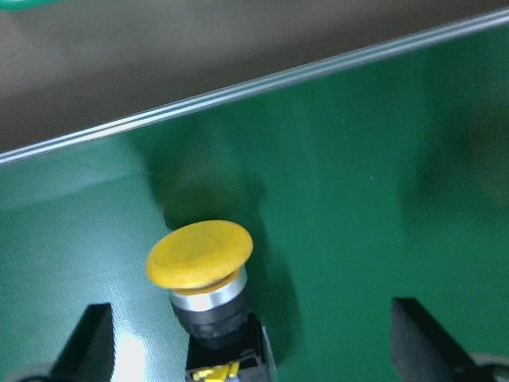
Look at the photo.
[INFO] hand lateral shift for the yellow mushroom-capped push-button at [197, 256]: left 1.8 centimetres
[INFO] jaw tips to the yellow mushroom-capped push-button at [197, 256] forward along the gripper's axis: 0.7 centimetres
